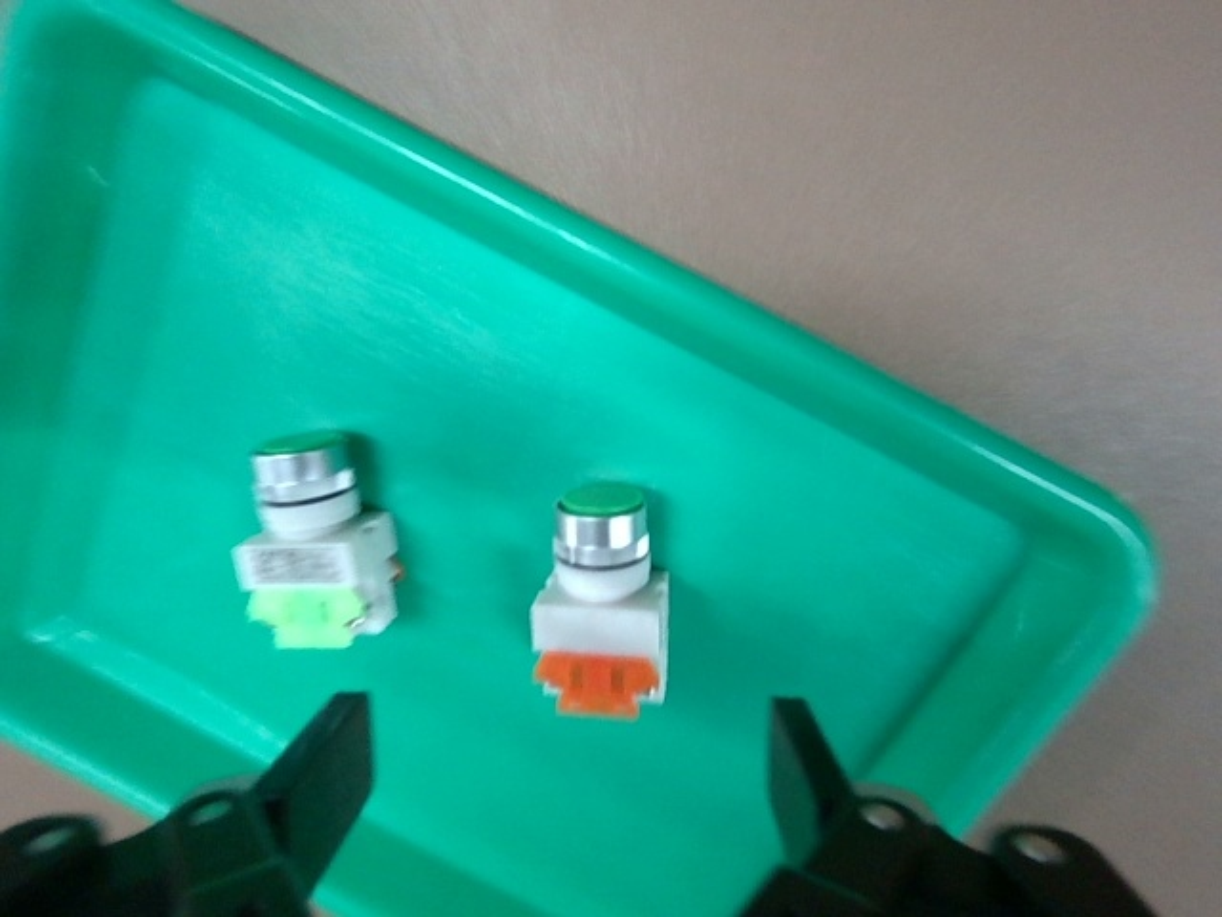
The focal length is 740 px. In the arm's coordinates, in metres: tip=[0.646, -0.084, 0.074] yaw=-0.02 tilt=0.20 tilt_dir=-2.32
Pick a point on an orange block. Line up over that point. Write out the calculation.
Orange block: at (600, 686)
Where the gripper would land: (602, 649)
Offset right in the picture ≈ -0.001 m
Offset up in the picture ≈ -0.012 m
Picture right, in the arm's axes = (cos(yaw), sin(yaw)) = (cos(-0.02), sin(-0.02)) = (1.000, -0.020)
Picture up, in the arm's axes = (-sin(yaw), cos(yaw)) = (0.020, 1.000)
Move = offset right × picture right + offset up × picture up = -0.001 × (1.000, -0.020) + (-0.012) × (0.020, 1.000) = (-0.001, -0.012) m
New position = tip + move = (0.646, -0.084) + (-0.001, -0.012) = (0.645, -0.096) m
Length of the move = √((-0.001)² + (-0.012)²) = 0.012 m
Lined up before moving (within 0.02 m)? 0.012 < 0.02, so yes
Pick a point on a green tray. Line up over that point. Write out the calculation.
Green tray: at (249, 258)
Where the gripper would land: (602, 649)
Offset right in the picture ≈ -0.109 m
Offset up in the picture ≈ 0.111 m
Picture right, in the arm's axes = (cos(yaw), sin(yaw)) = (cos(-0.02), sin(-0.02)) = (1.000, -0.020)
Picture up, in the arm's axes = (-sin(yaw), cos(yaw)) = (0.020, 1.000)
Move = offset right × picture right + offset up × picture up = -0.109 × (1.000, -0.020) + 0.111 × (0.020, 1.000) = (-0.107, 0.113) m
New position = tip + move = (0.646, -0.084) + (-0.107, 0.113) = (0.539, 0.029) m
Length of the move = √((-0.107)² + 0.113²) = 0.156 m
Lined up before moving (within 0.02 m)? 0.156 ≥ 0.02, so no
